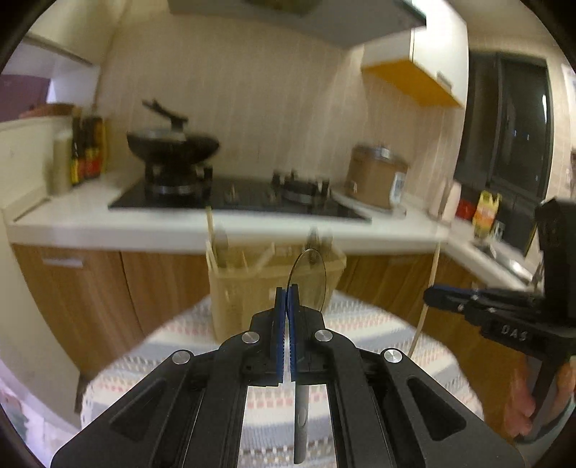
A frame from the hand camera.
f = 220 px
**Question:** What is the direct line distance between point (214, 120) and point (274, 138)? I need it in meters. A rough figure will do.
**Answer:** Best guess: 0.28 meters.

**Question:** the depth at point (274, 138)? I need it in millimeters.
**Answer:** Point (274, 138) sits about 929 millimeters away.

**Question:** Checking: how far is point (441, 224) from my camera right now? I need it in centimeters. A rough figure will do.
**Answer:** 96 centimeters.

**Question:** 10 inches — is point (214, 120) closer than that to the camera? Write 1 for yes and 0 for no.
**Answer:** 0

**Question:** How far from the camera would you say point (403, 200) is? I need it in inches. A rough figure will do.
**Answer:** The camera is 51 inches from point (403, 200).

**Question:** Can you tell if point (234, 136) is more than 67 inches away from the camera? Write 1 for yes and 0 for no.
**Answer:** 0

